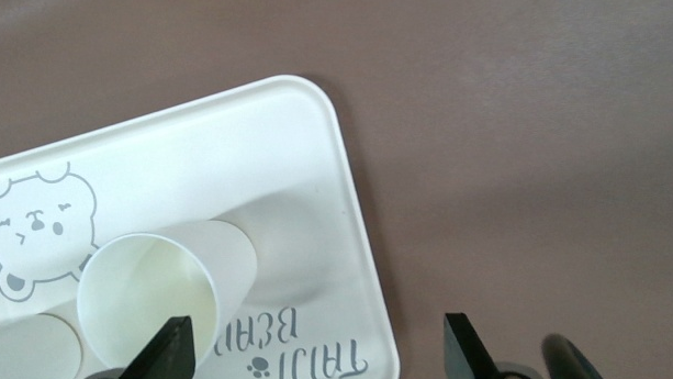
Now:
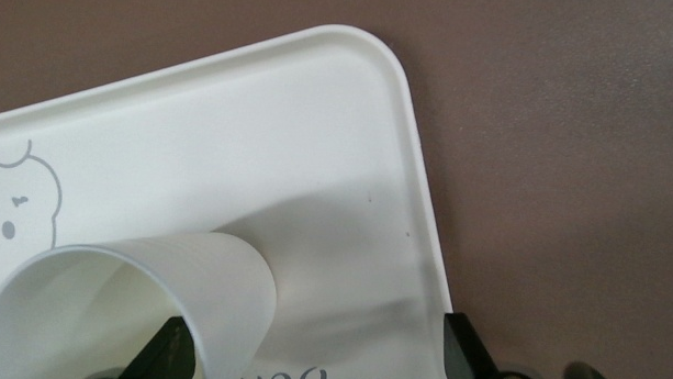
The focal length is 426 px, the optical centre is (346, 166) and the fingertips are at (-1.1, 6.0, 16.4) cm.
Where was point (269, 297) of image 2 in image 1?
[251, 261]
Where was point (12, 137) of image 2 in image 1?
[55, 161]
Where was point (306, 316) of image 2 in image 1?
[278, 273]
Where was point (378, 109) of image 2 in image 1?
[317, 130]
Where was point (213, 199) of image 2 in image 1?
[207, 198]
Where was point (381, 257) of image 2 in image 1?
[327, 229]
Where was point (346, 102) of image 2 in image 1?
[295, 126]
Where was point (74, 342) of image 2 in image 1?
[126, 296]
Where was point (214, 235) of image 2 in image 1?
[211, 222]
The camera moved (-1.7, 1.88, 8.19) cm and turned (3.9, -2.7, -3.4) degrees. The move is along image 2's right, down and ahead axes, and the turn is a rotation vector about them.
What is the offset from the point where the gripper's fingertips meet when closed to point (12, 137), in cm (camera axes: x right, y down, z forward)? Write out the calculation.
In image 1: (55, 161)
Lens distortion: small
Corrected for the turn = (55, 161) rotated by (-3.9, 2.7, 3.4) degrees = (83, 174)
Shift in x = 83 - 12 = 71 px
Pixels from centre = 83 - 346 = -263 px
Depth = (focal length * move right - pixels from centre * move ahead) / shift = (426 * (-1.7) - (-263) * 8.19) / 71 = (-724.2 - (-2153.97)) / 71 = 1429.77 / 71 = 20.1 cm
Right of the camera ~ -16.0 cm
Down from the camera ~ -1.4 cm
From the fingertips = (right, down, depth) - fingertips = (-16.0, -1.4, 20.1) - (-1.1, 6.0, 16.4) = (-14.9, -7.4, 3.7) cm
Between the fingers? no
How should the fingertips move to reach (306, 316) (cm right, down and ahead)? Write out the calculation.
In image 1: (278, 273)
Lens distortion: small, but there's too little parallax to triangulate reliably
Depth ~ 18.3 cm
Right of the camera = (x - centre x) * depth / focal length = (306 - 346) * 18.3 / 426 = -1.7 cm
Down from the camera = (y - centre y) * depth / focal length = (316 - 166) * 18.3 / 426 = 6.4 cm
From the fingertips = (right, down, depth) - fingertips = (-1.7, 6.4, 18.3) - (-1.1, 6.0, 16.4) = (-0.6, 0.4, 1.9) cm
Between the fingers? no
